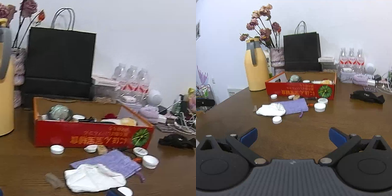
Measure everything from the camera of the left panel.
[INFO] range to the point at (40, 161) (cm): 37.7
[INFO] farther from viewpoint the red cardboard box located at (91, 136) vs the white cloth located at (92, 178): red cardboard box
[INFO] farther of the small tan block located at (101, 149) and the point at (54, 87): point at (54, 87)
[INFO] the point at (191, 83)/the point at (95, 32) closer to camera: point at (95, 32)
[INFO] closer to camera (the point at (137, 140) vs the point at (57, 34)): point at (137, 140)
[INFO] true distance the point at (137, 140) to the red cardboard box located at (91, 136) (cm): 13.6
